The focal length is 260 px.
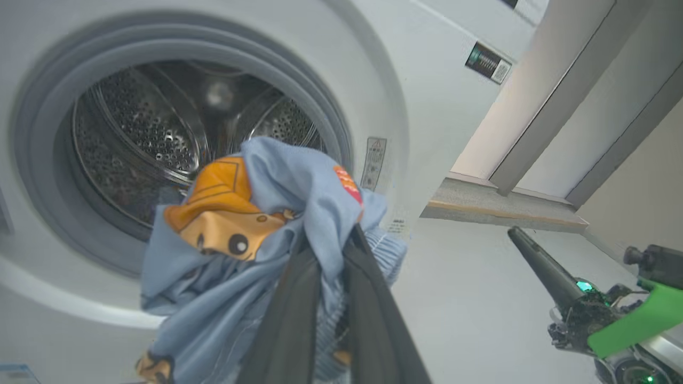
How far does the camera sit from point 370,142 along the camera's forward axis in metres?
0.288

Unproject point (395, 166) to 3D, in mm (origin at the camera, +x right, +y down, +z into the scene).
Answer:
(66, -25, 319)

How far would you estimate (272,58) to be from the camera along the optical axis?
21.4cm

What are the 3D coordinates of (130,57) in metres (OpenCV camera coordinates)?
(-0.155, -0.097, 0.187)

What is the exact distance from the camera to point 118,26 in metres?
0.171

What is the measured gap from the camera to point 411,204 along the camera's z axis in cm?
36.3

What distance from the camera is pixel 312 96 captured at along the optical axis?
0.814 ft

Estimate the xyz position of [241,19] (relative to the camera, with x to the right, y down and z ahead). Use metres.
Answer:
(-0.075, -0.127, 0.193)

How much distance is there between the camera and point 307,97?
0.247m

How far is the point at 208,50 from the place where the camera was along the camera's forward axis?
0.654ft

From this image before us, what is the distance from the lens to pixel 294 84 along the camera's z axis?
235 millimetres

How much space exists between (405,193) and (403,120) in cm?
10.3

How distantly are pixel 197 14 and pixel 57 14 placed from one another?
8.5cm

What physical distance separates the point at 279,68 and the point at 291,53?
1.6cm

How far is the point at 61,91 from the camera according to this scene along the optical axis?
0.186 metres
